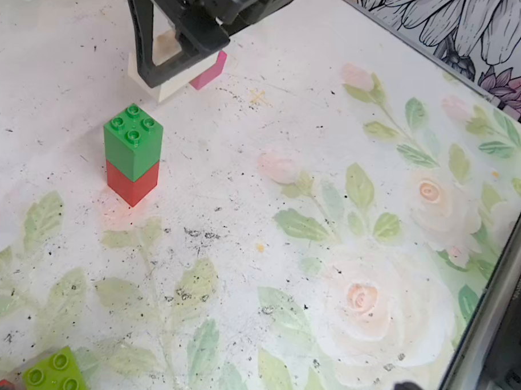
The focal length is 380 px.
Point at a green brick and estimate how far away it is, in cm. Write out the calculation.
Pixel: (134, 132)
Endpoints: (109, 121), (156, 162)
Size in pixels = √((156 − 109)² + (162 − 121)²) = 62 px
True size ≈ 4.7 cm
Depth = focal length × true size ÷ size in pixels = 380 × 4.7 ÷ 62 = 28.8 cm
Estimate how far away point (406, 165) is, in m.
0.410
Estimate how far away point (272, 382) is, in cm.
27.8
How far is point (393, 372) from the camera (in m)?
0.296
